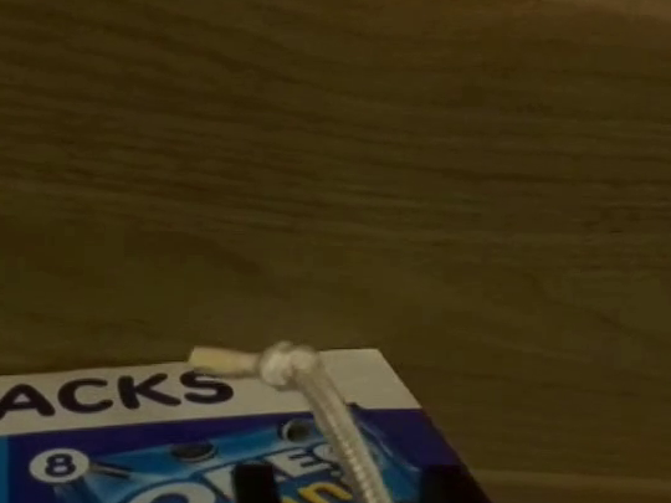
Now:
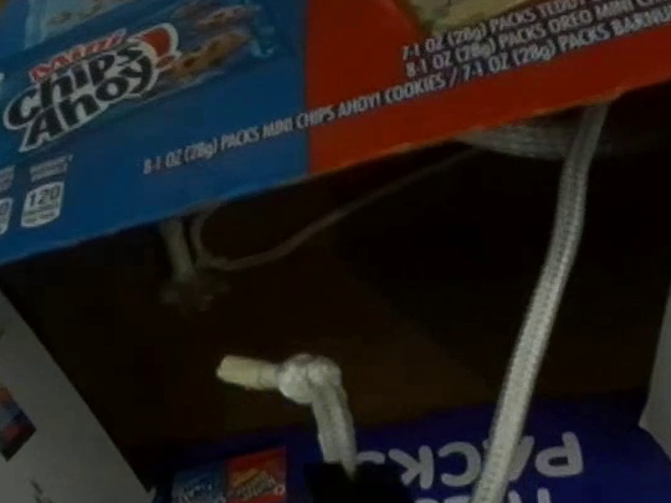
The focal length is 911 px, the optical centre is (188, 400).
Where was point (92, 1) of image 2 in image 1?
out of view
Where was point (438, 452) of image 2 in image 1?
out of view
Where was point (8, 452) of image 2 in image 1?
out of view
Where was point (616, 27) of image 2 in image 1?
out of view
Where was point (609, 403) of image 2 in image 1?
out of view
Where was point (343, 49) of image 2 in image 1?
out of view
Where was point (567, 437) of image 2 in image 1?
out of view
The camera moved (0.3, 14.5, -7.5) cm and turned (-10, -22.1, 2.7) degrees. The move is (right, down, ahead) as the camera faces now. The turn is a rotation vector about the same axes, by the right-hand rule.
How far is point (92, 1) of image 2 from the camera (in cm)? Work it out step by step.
Match in image 1: out of view, so can't triangulate
Depth by eye ≈ 29.9 cm
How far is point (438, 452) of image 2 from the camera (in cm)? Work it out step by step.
Match in image 1: out of view, so can't triangulate
Depth by eye ≈ 31.9 cm
